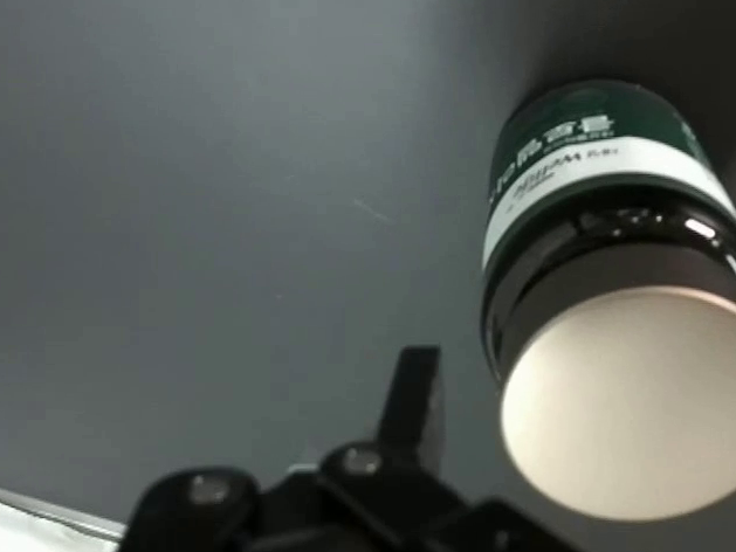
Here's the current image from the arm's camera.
Which one is closer up, the spot at (587, 322) or the spot at (497, 104)? Tell me briefly.
Answer:
The closer one is the spot at (587, 322).
Assess if the spot at (351, 298) is at a larger distance from the camera than the spot at (445, 48).
Answer:
Yes
Less than 50 cm between the lens and the spot at (39, 29)?
Answer:
Yes
Distance, the spot at (708, 75) to the spot at (351, 298)? Tell me briefly.
Answer:
Around 13.4 cm, point to point.
What is the depth value of the spot at (368, 157)? Tell me briefly.
Answer:
It's roughly 26.5 cm from the lens.
what depth is the spot at (708, 75) at
Tell me briefly.
Answer:
It's about 23.5 cm away.
Give me the direct distance from the spot at (39, 29) to the spot at (587, 322). Tell me briefly.
Answer:
Close to 18.9 cm.
